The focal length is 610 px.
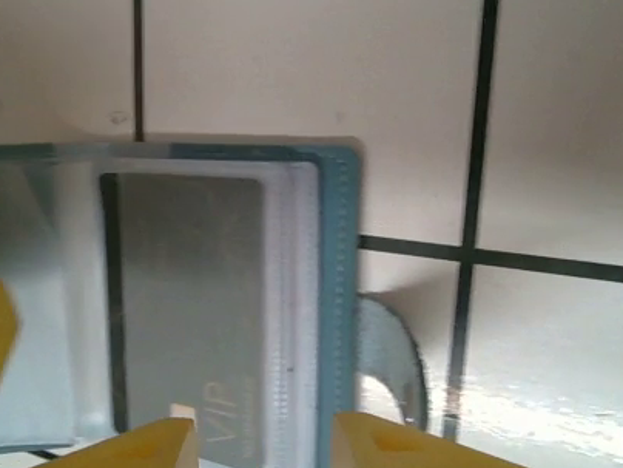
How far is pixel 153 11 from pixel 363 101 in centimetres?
6.9

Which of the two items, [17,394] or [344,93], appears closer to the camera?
[344,93]

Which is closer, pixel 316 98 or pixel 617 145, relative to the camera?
pixel 617 145

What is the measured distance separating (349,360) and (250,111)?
2.94 inches

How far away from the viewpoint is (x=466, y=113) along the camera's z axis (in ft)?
0.495

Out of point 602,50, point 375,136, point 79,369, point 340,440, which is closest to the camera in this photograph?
point 340,440

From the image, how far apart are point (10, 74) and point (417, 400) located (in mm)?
168

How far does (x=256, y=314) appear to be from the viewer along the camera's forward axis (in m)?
0.177

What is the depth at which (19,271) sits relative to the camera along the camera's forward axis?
0.640 ft

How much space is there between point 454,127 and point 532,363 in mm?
61

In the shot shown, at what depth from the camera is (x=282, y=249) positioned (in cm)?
17.1

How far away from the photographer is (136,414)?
199 millimetres

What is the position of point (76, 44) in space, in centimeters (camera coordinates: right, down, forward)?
(-7.5, -6.1, 18.7)

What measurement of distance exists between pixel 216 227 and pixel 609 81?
4.13 inches

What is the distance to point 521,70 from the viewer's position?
0.475ft

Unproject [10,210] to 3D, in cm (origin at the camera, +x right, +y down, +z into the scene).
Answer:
(-9.9, -0.8, 19.0)

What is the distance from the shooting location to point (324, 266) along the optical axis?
16.7 centimetres

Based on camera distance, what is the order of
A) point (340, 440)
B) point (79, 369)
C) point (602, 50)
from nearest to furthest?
point (340, 440) < point (602, 50) < point (79, 369)

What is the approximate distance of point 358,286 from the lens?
0.169 metres

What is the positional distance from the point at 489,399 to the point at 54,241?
14.0 cm

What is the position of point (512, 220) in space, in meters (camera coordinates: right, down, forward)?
(0.048, -0.003, 0.152)

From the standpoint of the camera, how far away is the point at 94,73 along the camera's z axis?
0.611 ft
